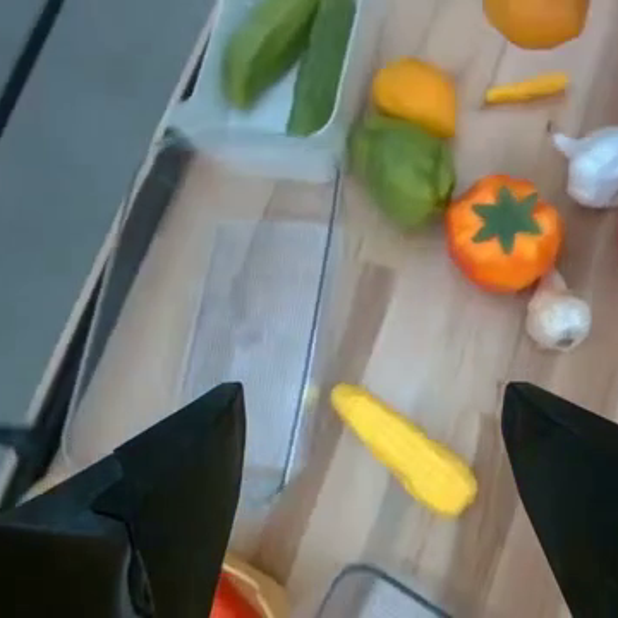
If you crop this photo from the bottom edge upward, is the corn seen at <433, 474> the last of the two to be cut away, compared with the small rounded orange toy fruit seen at <502, 222>?
Answer: No
If a tool sits on the right side of the corn in the camera's view and pushes it sideways, will the corn move away from the gripper?
Answer: No
Should an alarm that triggers when the corn is right of the gripper in the camera view stay silent?
Answer: No
Were the photo reflected across its vertical midline, where would the small rounded orange toy fruit seen at <502, 222> end up, right or left?
Answer: Left
Laying a cloth over one half of the frame, right or left, which half leaves the small rounded orange toy fruit seen at <502, 222> uncovered?
Answer: Left
Suppose the image is a map with north at the bottom. Is the small rounded orange toy fruit seen at <502, 222> north of the corn?
Answer: No
